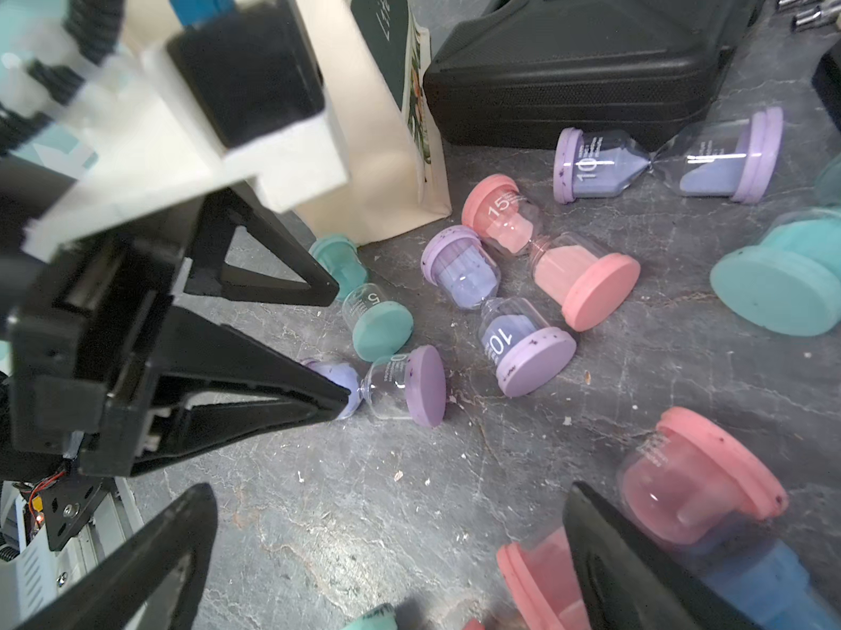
(1) 77 millimeters forward along the gripper axis — would that still leave it short of the pink hourglass at pixel 696,485?
Solution: nope
(2) Does the direction the gripper faces take it within 50 millimeters of the pink hourglass at pixel 696,485?
Solution: nope
